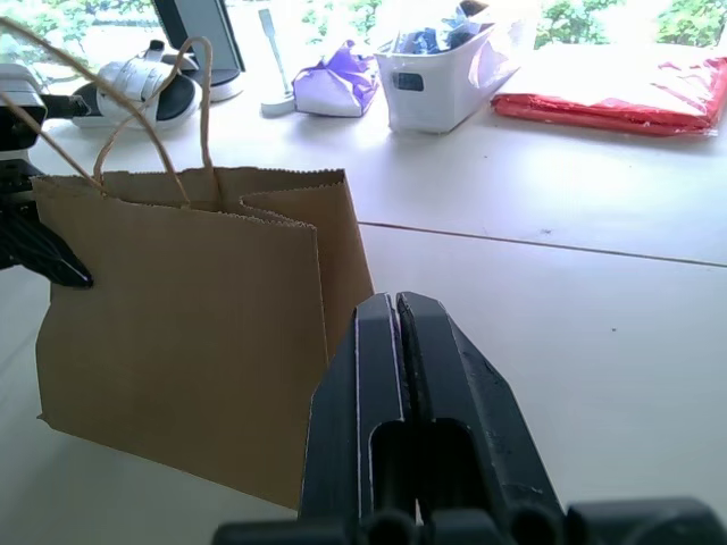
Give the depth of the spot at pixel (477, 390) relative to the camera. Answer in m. 0.066
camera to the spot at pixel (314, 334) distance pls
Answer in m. 0.163
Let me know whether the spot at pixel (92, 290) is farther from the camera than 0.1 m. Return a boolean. True
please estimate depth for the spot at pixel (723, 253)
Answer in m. 0.312
